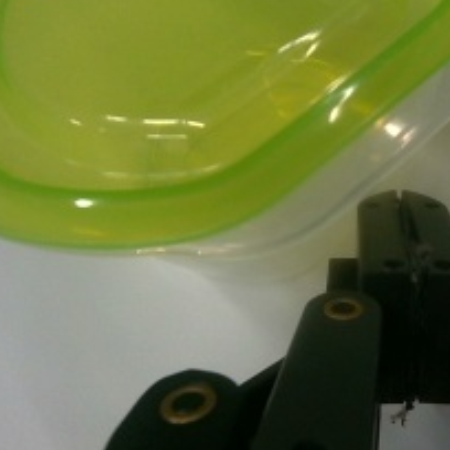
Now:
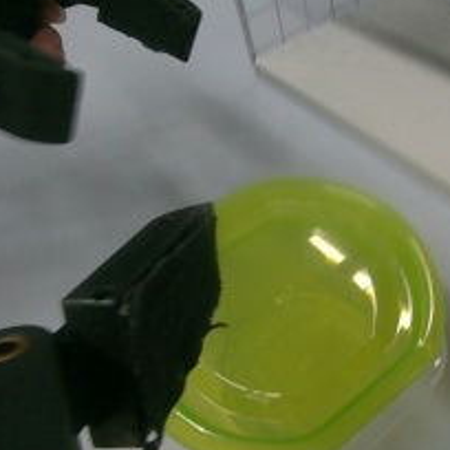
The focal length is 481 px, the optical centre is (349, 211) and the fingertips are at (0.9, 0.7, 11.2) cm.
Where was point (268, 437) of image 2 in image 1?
[133, 191]
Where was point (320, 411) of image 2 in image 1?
[250, 141]
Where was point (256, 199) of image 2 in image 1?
out of view
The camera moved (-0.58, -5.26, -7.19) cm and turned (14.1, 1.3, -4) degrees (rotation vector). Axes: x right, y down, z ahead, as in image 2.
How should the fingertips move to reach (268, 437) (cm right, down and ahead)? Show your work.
Same point in image 1: (133, 191)
Lens distortion: small
Corrected for the turn = (133, 191) rotated by (-14.1, -1.3, 4) degrees = (114, 295)
Parallax in x = 114 - 268 = -154 px
Pixels from centre = 114 - 349 = -235 px
Depth = (focal length * move right - pixels from centre * move ahead) / parallax = (481 * (-0.58) - (-235) * (-7.19)) / (-154) = (-278.98 - 1689.65) / (-154) = -1968.63 / (-154) = 12.8 cm
Right of the camera = (x - centre x) * depth / focal length = (268 - 349) * 12.8 / 481 = -2.2 cm
Down from the camera = (y - centre y) * depth / focal length = (437 - 211) * 12.8 / 481 = 6.0 cm
Offset = (right, down, depth) - fingertips = (-2.2, 6.0, 12.8) - (0.9, 0.7, 11.2) = (-3.1, 5.3, 1.6) cm
Between the fingers? no
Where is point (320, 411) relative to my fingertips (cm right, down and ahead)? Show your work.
Same point in image 1: (250, 141)
Lens distortion: small
Corrected for the turn = (250, 141) rotated by (-14.1, -1.3, 4) degrees = (240, 253)
Parallax in y = 253 - 411 = -158 px
Pixels from centre = 253 - 211 = 42 px
Depth = (focal length * move down - pixels from centre * move ahead) / parallax = (481 * (-5.26) - 42 * (-7.19)) / (-158) = (-2530.06 - (-301.98)) / (-158) = -2228.08 / (-158) = 14.1 cm
Right of the camera = (x - centre x) * depth / focal length = (320 - 349) * 14.1 / 481 = -0.9 cm
Down from the camera = (y - centre y) * depth / focal length = (411 - 211) * 14.1 / 481 = 5.9 cm
Offset = (right, down, depth) - fingertips = (-0.9, 5.9, 14.1) - (0.9, 0.7, 11.2) = (-1.8, 5.2, 2.9) cm
Between the fingers? no
